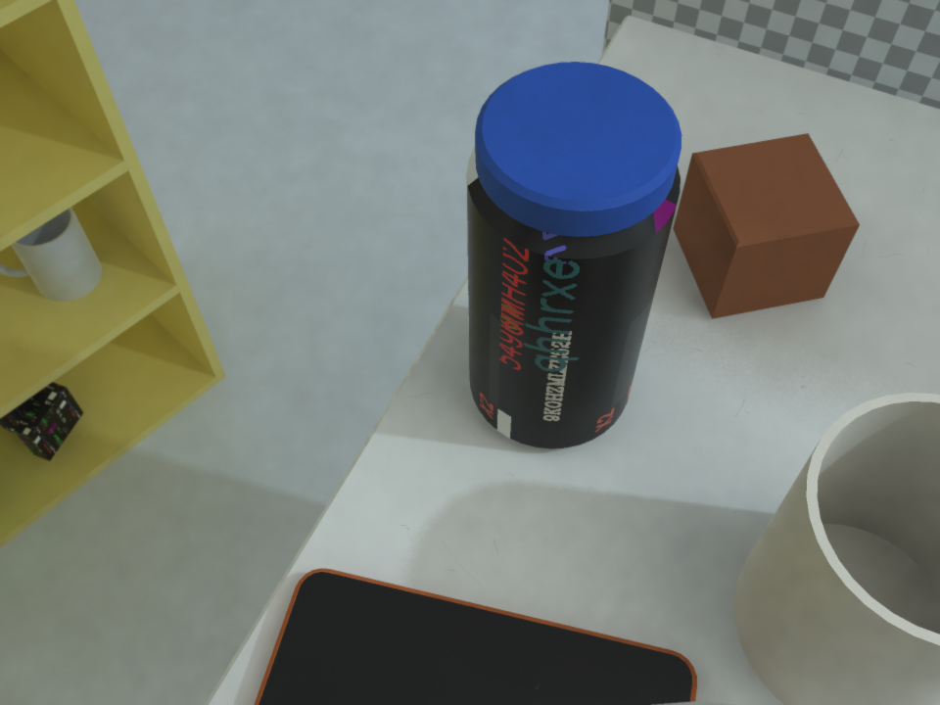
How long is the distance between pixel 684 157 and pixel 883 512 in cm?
20.1

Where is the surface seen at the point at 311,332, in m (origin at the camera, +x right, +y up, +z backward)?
(-0.235, 0.030, -1.488)

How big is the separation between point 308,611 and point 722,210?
221 millimetres

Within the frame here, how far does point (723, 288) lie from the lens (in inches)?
16.18

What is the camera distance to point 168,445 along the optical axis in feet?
4.551

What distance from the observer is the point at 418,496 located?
38.7 centimetres

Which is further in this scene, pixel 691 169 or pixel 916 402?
pixel 691 169

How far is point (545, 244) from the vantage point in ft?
0.954

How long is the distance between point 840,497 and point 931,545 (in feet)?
0.117

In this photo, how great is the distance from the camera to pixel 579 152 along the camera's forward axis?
0.939ft

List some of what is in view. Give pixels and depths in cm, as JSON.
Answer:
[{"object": "jar", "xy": [565, 246], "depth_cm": 29.0}]

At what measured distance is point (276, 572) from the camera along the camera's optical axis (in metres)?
1.286

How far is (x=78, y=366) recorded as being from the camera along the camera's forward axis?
1.440m

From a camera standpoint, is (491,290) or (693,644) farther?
(693,644)

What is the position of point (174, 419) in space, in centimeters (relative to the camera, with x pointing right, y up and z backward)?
(-41.6, -9.5, -140.9)

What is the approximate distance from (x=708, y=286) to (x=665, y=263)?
2.8 cm

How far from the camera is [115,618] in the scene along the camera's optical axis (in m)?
1.254
